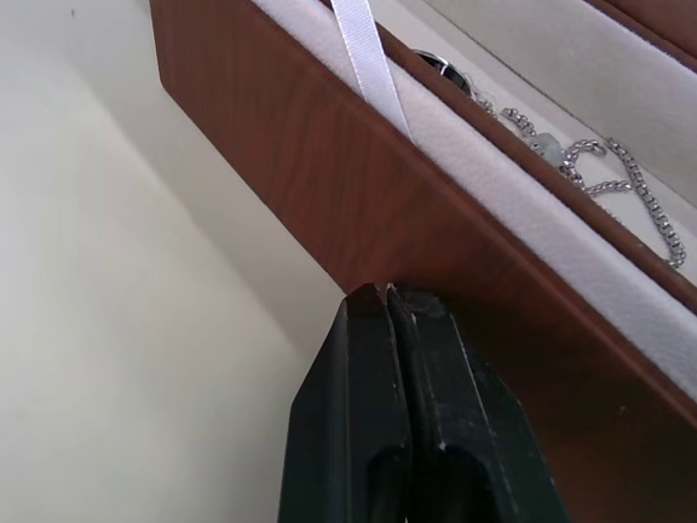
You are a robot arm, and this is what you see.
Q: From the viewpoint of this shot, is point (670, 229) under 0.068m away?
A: no
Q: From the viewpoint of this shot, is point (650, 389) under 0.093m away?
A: yes
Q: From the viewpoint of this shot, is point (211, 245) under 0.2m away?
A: yes
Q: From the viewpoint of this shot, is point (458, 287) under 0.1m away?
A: yes
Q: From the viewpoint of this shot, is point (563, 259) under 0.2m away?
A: yes
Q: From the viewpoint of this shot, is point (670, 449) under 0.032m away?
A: no
